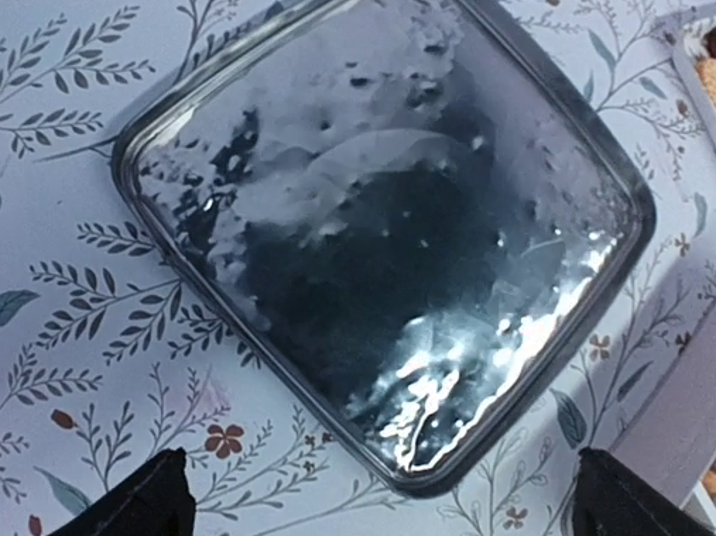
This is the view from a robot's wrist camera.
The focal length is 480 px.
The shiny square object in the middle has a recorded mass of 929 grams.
- The square shiny metal lid located at (386, 217) and the surface at (331, 390): distance?
- Around 6.9 cm, point to point.
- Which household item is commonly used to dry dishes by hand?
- A tea towel
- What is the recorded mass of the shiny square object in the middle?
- Its recorded mass is 929 grams.
- Measure the straight-line distance from the surface at (168, 282) to the surface at (365, 247).
- roughly 7.5 cm
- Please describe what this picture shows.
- A shiny, dark, square object with rounded corners and a raised rim lies on a pale surface decorated with leaves and flowers, with dark gripper tips visible at the lower edge.
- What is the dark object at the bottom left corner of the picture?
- It appears to be the tip of one of the gripper's fingers.
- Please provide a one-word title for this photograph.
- Reflections
